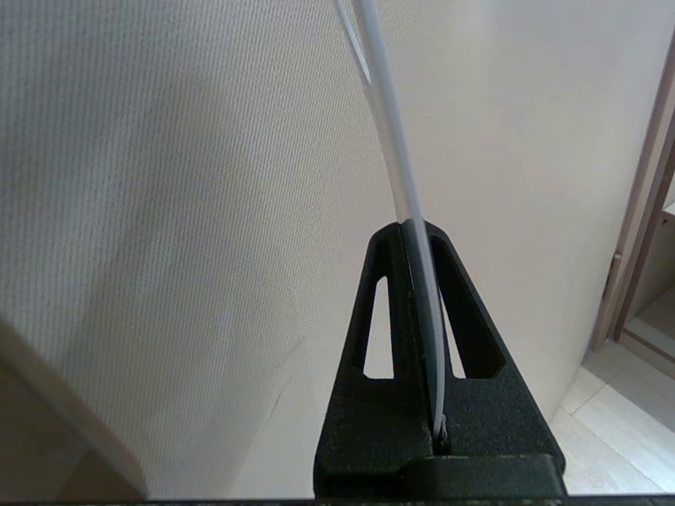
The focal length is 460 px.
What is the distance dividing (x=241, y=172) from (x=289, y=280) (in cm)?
6.8

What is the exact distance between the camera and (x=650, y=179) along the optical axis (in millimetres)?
741

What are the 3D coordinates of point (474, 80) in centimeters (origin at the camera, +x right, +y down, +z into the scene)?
(9.4, -11.8, 30.9)

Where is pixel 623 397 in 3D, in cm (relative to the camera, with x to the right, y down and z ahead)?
(63.3, 32.0, 97.0)

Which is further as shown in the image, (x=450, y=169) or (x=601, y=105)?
(x=601, y=105)

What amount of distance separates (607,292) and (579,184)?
0.48 meters

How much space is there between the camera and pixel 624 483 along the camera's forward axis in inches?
32.33

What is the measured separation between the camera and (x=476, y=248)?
39.2cm

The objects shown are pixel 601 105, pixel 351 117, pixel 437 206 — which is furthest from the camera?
pixel 601 105

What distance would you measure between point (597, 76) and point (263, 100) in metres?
0.42

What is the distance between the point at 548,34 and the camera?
36.0cm

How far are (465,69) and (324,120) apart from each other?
128 millimetres

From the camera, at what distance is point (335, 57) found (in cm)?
21.6

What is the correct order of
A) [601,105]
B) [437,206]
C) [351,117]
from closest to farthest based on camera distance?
[351,117]
[437,206]
[601,105]

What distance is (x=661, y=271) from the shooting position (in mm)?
1006

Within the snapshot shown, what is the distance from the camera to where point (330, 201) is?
0.25 meters

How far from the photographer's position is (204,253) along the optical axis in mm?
205

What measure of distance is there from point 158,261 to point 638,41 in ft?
1.98

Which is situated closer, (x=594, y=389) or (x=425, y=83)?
(x=425, y=83)

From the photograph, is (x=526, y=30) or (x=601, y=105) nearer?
(x=526, y=30)

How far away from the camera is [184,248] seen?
19.8 cm

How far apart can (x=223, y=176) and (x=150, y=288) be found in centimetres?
5.5

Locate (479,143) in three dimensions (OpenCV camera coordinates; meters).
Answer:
(0.107, -0.083, 0.340)
